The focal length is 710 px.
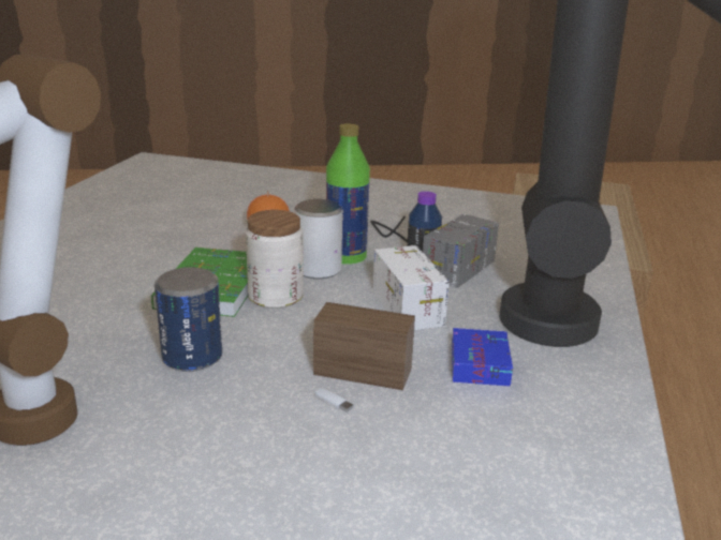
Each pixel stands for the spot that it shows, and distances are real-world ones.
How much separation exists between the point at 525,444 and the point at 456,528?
153 mm

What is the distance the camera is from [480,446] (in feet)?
2.501

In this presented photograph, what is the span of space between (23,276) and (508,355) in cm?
54.7

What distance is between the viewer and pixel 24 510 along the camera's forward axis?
26.27 inches

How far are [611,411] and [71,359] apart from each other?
25.84 inches

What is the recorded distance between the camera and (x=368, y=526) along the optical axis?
655 millimetres

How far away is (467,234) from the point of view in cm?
112.6

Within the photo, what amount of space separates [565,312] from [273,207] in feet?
1.772

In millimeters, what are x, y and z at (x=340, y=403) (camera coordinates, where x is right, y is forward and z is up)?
(-22, 815, -152)

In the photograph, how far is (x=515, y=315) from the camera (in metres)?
0.967

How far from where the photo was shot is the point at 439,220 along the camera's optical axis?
1.143 meters

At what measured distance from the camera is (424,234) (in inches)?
45.02

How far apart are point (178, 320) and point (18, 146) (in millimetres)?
262

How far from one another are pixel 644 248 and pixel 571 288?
3.678ft

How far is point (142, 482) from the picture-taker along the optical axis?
0.703 meters

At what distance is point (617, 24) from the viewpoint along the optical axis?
810mm

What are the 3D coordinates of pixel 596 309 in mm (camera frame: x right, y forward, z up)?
(329, 983, -55)

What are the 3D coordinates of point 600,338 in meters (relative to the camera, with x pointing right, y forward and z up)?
(0.334, 0.980, -0.095)
